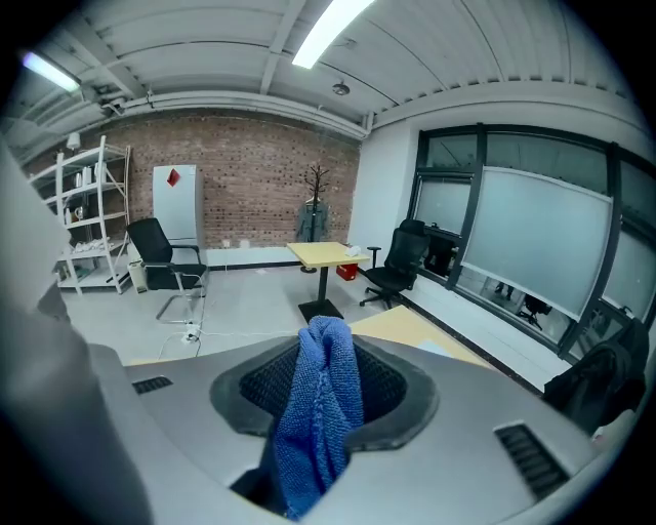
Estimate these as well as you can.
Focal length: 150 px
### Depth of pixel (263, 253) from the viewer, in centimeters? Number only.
283.8

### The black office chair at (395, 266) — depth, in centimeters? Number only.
213.8

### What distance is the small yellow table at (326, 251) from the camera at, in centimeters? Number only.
155.2

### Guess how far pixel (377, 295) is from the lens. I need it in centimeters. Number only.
220.3

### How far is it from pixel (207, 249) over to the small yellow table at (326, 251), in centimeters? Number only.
219.6

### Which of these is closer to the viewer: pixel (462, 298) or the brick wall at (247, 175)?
pixel (462, 298)

